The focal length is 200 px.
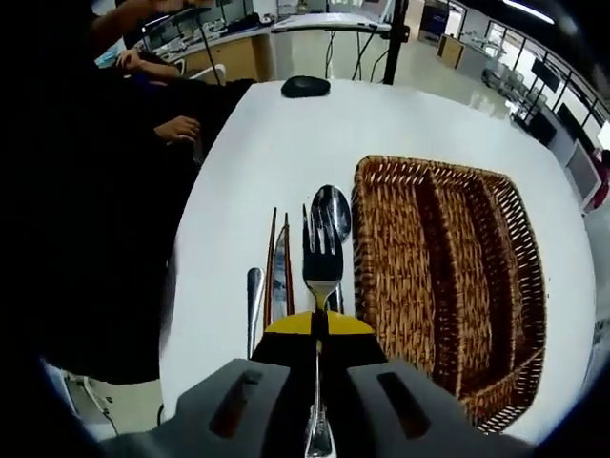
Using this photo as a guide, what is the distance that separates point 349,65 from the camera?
219.2 centimetres

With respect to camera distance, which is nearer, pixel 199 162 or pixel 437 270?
pixel 437 270

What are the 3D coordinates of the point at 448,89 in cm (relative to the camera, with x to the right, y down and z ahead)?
(201.5, -202.2, 202.7)

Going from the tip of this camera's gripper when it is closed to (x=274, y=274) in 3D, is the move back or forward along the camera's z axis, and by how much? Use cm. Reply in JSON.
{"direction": "forward", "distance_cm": 7.0}

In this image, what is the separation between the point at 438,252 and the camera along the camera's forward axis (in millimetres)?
173

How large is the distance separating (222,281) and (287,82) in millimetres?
382

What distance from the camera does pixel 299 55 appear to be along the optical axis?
87.82 inches

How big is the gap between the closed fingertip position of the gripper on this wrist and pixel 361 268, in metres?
0.04

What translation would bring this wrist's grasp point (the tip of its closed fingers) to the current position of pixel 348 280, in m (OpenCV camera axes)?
(0.022, 0.001, 0.064)

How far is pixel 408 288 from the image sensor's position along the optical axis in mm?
180

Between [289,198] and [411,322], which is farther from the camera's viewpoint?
[289,198]

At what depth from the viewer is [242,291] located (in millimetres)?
189

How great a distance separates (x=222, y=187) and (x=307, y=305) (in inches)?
7.36

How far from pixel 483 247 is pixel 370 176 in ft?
0.56

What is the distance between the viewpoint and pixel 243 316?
0.18 m

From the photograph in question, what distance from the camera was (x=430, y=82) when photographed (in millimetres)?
2069

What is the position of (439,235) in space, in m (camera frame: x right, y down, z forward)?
(0.125, 0.012, 0.174)

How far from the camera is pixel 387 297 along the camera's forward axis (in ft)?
0.58

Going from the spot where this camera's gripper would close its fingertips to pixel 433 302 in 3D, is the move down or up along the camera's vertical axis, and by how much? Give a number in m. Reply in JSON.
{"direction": "down", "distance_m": 0.026}

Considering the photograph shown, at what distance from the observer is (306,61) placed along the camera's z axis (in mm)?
2247

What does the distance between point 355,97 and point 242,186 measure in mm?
285

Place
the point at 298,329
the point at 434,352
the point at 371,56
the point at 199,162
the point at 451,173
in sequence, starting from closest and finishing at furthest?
1. the point at 298,329
2. the point at 434,352
3. the point at 451,173
4. the point at 199,162
5. the point at 371,56

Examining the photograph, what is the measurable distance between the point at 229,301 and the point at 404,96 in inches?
19.55

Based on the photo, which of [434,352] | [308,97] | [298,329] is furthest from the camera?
[308,97]

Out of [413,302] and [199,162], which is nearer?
[413,302]

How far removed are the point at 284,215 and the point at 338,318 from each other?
0.494 ft

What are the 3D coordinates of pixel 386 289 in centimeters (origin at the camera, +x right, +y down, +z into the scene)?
(7.0, 6.5, 18.0)
